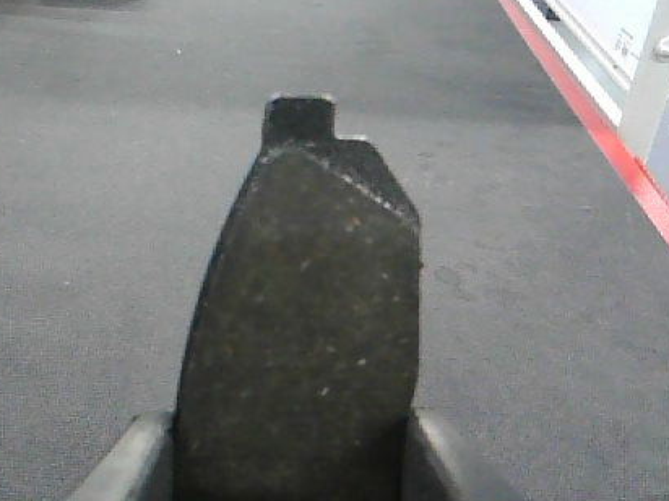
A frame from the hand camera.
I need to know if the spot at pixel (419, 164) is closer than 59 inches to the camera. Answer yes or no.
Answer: Yes
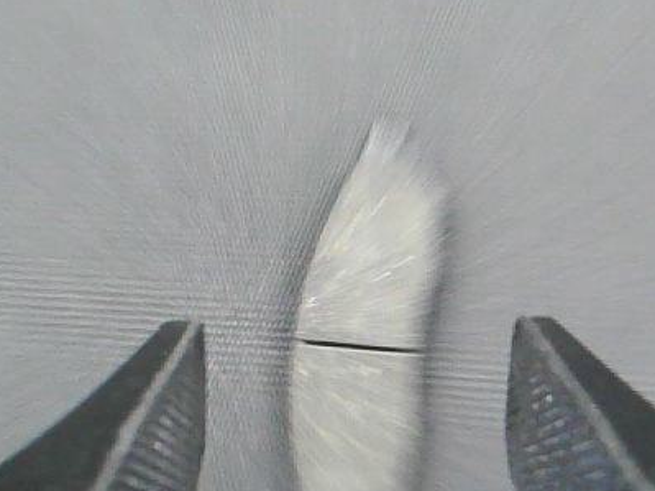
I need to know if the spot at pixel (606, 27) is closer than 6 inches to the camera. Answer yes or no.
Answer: No
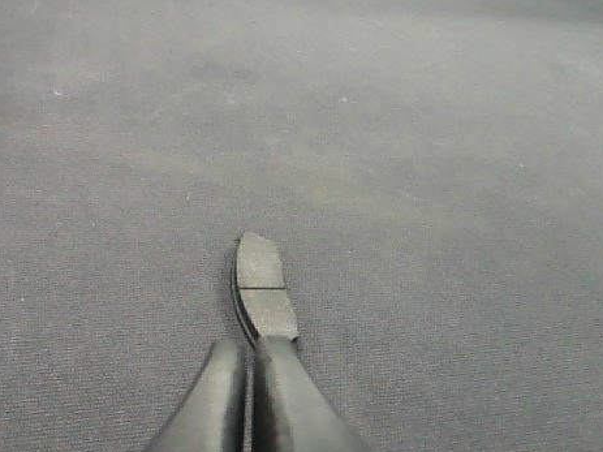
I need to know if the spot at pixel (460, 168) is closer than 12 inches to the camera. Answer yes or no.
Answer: No
